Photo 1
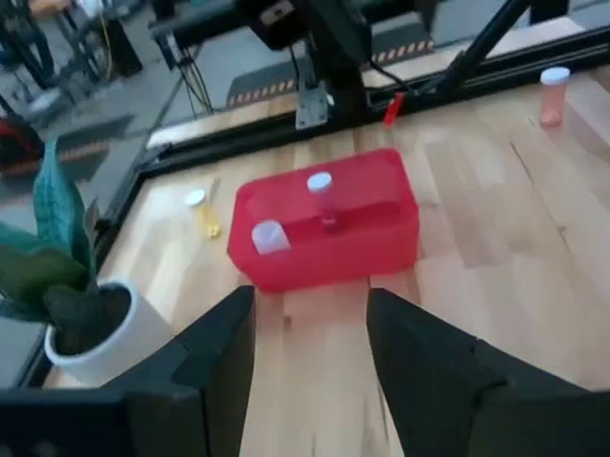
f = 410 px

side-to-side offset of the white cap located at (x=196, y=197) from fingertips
Roughly 4.4 inches to the left for the white cap located at (x=196, y=197).
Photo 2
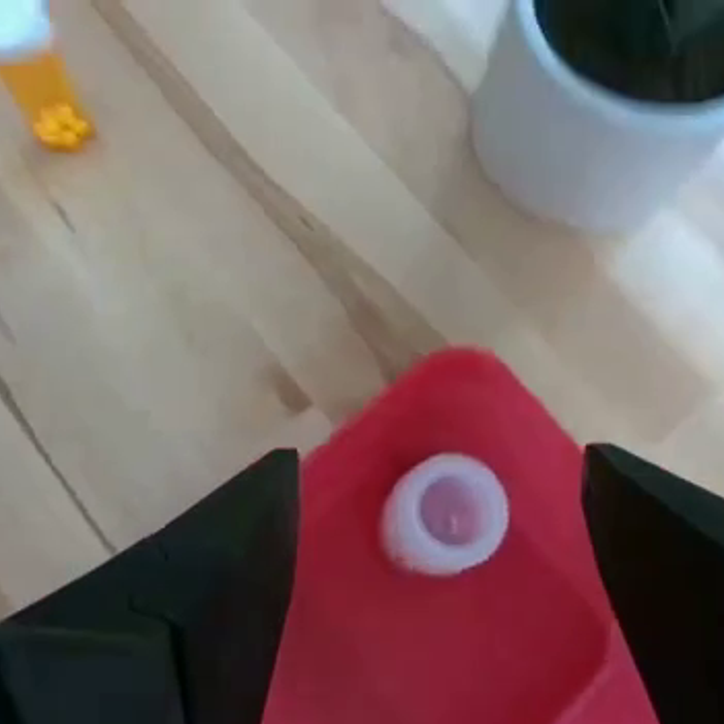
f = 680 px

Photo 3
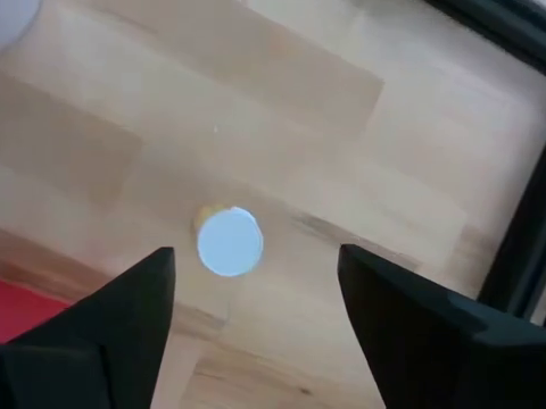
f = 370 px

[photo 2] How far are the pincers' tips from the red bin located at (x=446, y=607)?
5.4 inches, roughly.
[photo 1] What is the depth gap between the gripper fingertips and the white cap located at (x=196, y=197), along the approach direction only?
That'd be 16.2 inches.
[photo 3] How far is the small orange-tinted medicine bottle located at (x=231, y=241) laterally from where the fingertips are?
It's 0.4 inches to the left.
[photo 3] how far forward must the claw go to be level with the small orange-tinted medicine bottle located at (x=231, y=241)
1.4 inches or so.
